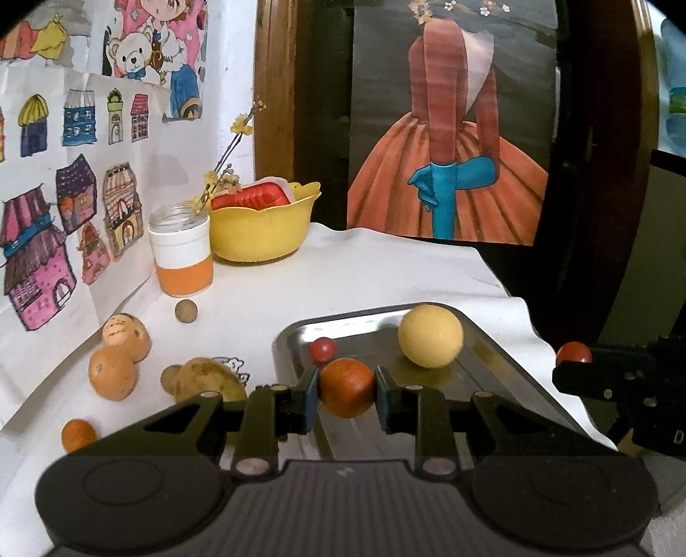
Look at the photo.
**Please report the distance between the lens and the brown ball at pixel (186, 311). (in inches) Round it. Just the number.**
13

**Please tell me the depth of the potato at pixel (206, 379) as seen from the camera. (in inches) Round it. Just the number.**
8

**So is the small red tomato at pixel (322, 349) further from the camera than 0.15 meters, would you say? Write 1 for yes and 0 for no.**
1

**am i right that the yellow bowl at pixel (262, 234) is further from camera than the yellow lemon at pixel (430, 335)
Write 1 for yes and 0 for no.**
1

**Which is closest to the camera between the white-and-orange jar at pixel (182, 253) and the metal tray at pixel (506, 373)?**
metal tray

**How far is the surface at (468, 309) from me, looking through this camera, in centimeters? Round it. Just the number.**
37

